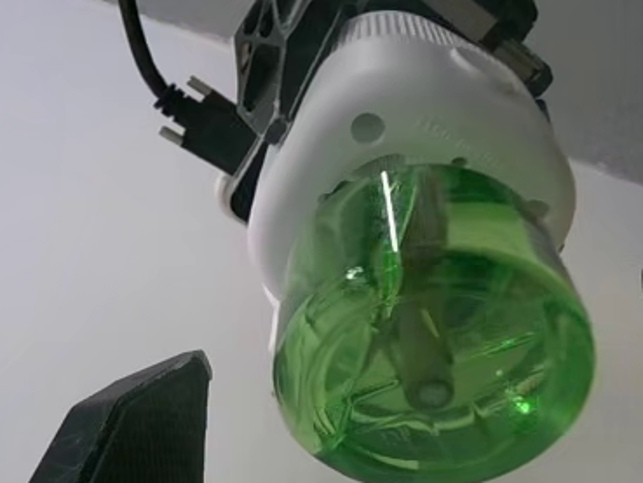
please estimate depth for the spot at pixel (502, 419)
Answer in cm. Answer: 10.1 cm
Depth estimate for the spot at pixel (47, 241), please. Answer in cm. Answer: 43.2 cm
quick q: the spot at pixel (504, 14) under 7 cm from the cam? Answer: nope
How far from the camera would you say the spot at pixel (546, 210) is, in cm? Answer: 12.3 cm
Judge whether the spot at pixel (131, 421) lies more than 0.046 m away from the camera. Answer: yep
